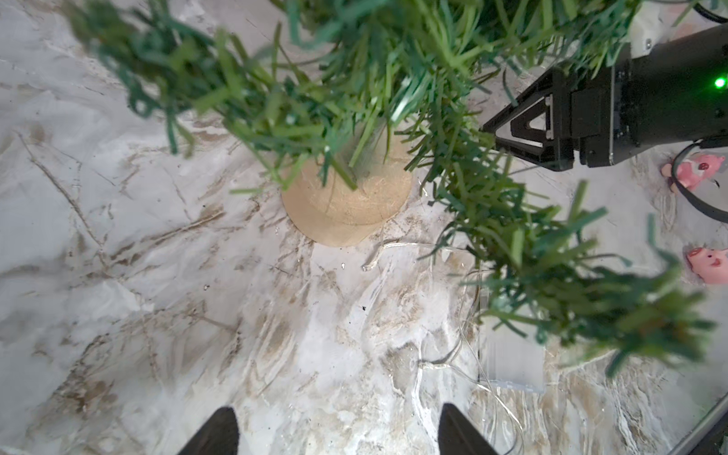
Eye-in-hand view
How far from the camera would you say the spot at (383, 177) is?
(A) 0.109 meters
(B) 0.224 meters
B
Along the viewing direction, how far away is the spot at (119, 150)?
(A) 0.111 meters
(B) 0.210 meters
(C) 0.059 meters
B
I'd like the distance from the camera to the spot at (550, 267).
(A) 0.240 meters
(B) 0.072 meters
(C) 0.132 meters
B
Depth reading at the spot at (639, 421)?
(A) 0.313 meters
(B) 0.221 meters
A
